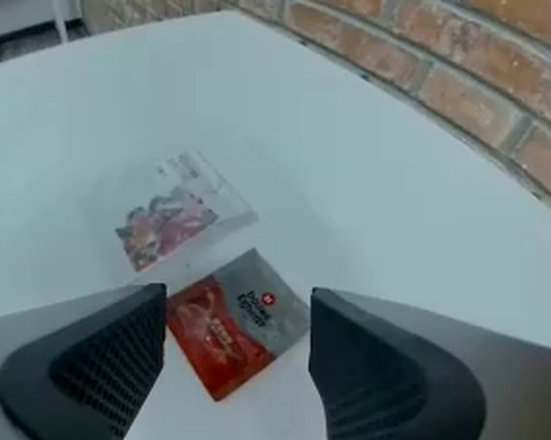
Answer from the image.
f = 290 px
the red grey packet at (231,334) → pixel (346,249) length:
4 inches
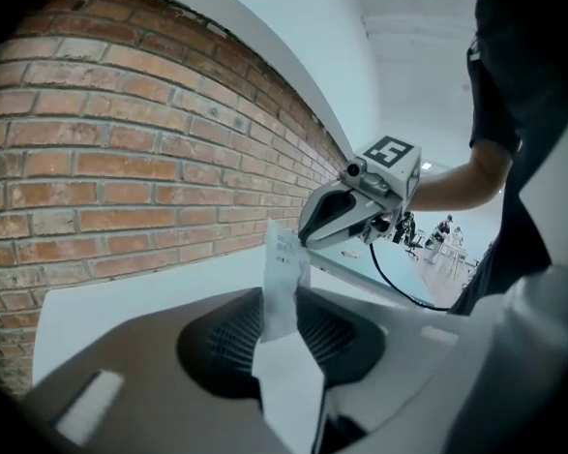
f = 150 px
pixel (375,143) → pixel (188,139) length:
16 inches
